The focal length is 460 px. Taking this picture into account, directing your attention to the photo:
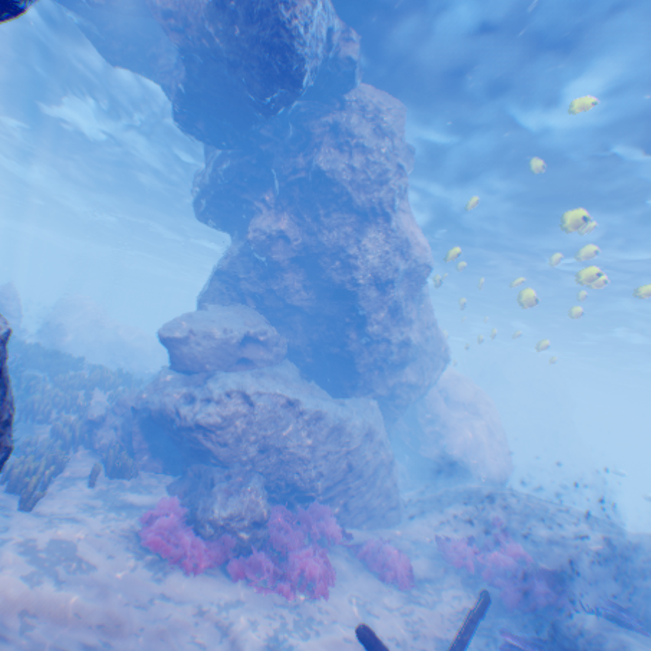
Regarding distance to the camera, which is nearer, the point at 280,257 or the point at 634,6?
the point at 634,6

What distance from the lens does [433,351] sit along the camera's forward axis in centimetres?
1953

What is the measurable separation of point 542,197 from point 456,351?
46.6m

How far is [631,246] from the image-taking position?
20.4 metres

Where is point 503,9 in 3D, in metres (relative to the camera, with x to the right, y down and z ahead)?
(3.96, -7.10, 10.01)

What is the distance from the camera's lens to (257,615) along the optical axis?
8734 mm

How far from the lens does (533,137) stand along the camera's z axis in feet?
47.2

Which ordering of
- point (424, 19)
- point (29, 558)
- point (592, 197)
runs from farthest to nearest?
point (592, 197) → point (424, 19) → point (29, 558)

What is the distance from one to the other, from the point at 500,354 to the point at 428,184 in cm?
3615

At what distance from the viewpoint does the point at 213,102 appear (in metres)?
11.3

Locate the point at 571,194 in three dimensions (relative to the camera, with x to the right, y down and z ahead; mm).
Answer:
(8927, -4883, 17295)

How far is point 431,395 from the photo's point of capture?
22.3m

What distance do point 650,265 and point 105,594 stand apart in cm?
2414

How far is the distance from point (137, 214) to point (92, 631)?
32.9m

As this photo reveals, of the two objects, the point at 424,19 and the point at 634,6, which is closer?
the point at 634,6

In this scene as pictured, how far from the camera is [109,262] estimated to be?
63.6m

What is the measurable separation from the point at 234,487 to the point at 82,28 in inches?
512

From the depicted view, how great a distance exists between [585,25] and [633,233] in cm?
1161

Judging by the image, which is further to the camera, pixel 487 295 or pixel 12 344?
pixel 487 295

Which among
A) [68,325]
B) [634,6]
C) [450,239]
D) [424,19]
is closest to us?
[634,6]

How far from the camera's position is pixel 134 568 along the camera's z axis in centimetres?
836

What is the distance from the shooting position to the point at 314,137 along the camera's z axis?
12.9 m

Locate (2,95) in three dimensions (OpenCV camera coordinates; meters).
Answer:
(-15.21, -10.80, 19.45)
